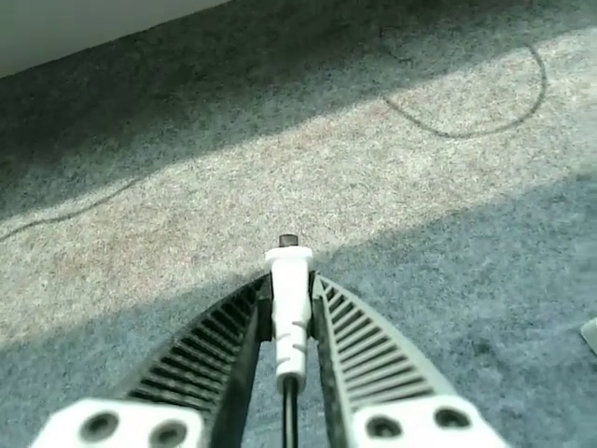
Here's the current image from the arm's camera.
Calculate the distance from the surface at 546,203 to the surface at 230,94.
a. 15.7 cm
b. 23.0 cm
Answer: b
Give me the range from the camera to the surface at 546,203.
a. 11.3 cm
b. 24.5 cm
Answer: b
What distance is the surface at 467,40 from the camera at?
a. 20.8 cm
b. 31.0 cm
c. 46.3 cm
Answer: b
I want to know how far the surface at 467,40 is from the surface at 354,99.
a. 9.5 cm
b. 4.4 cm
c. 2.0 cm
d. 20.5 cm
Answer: a
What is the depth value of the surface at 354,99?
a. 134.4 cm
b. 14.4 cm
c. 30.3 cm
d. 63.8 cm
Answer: c
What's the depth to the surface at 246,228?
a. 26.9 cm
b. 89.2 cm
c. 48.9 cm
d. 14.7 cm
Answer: a
